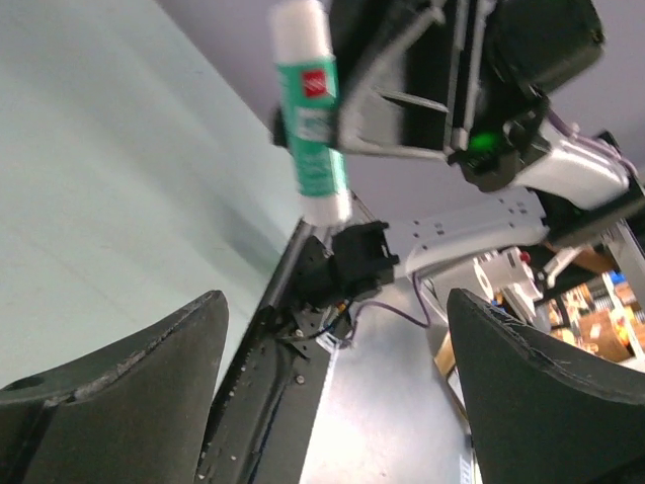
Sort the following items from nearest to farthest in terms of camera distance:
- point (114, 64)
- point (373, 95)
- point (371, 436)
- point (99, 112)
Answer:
point (373, 95), point (99, 112), point (114, 64), point (371, 436)

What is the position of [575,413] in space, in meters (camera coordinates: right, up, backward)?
(0.040, -0.027, -0.067)

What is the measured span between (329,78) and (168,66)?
549mm

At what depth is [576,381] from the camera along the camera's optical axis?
0.230 feet

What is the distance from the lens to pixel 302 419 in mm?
507

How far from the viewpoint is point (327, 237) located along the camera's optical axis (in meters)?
0.718

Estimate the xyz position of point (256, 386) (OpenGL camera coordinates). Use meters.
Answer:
(-0.072, -0.159, -0.483)

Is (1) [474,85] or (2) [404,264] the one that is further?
(2) [404,264]

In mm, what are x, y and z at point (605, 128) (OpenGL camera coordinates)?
(464, 187, -691)

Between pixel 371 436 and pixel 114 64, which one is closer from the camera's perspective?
pixel 114 64

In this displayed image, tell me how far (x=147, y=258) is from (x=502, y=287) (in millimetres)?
847

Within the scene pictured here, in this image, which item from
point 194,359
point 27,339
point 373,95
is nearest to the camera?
point 194,359

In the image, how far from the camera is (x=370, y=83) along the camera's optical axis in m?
0.165

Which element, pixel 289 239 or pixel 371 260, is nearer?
pixel 371 260

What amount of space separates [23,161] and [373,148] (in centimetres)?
36.8

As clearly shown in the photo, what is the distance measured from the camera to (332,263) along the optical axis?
1.850ft

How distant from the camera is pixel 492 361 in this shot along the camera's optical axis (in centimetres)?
10.3

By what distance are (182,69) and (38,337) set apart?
0.432 m

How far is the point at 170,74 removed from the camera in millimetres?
609

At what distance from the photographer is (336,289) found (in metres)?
0.568

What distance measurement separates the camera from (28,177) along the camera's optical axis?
0.399 meters

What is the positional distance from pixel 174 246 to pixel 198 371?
0.390 metres

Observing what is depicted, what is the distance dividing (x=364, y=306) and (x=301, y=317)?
6.94 inches
